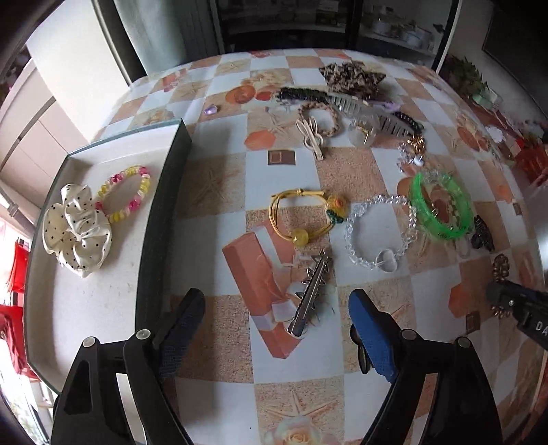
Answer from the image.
What's the straight distance from the tray located at column 160, row 205 over to the silver clip located at column 311, row 291?
Answer: Taking depth into account, the tray located at column 160, row 205 and the silver clip located at column 311, row 291 are 131 mm apart.
From the camera, how far is the tray located at column 160, row 205?
Answer: The tray located at column 160, row 205 lies at roughly 149 mm from the camera.
Could you estimate how far the silver clip located at column 311, row 291 is from the camera?
Answer: Relative to the camera, the silver clip located at column 311, row 291 sits at a depth of 139 mm.
The surface at column 383, row 187 from the surface at column 435, row 216, distance?
Answer: distance from the surface at column 383, row 187 to the surface at column 435, row 216 is roughly 58 mm
